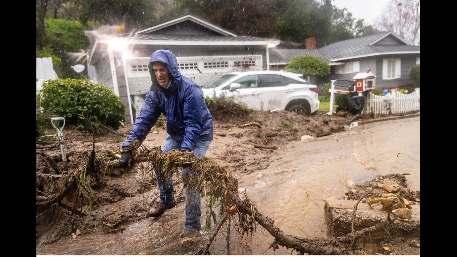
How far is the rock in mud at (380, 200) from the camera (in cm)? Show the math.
Opposite edges: (366, 201), (392, 202)
True span ≈ 24.4 cm
Span in the image = sqrt((392 - 366)^2 + (202 - 201)^2) = 26 px
Focal length ≈ 240 px
Distance from the camera = focal length * true span / span in the image = 240 * 24.4 / 26 = 225.2 cm
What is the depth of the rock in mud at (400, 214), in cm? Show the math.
Opposite edges: (391, 212), (411, 212)
True span ≈ 17.3 cm
Span in the image = 411 - 391 = 20 px
Distance from the camera = focal length * true span / span in the image = 240 * 17.3 / 20 = 207.6 cm
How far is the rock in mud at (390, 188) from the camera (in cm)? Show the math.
Opposite edges: (381, 184), (397, 191)
True span ≈ 19.6 cm
Span in the image = sqrt((397 - 381)^2 + (191 - 184)^2) = 17 px
Distance from the camera = focal length * true span / span in the image = 240 * 19.6 / 17 = 276.7 cm
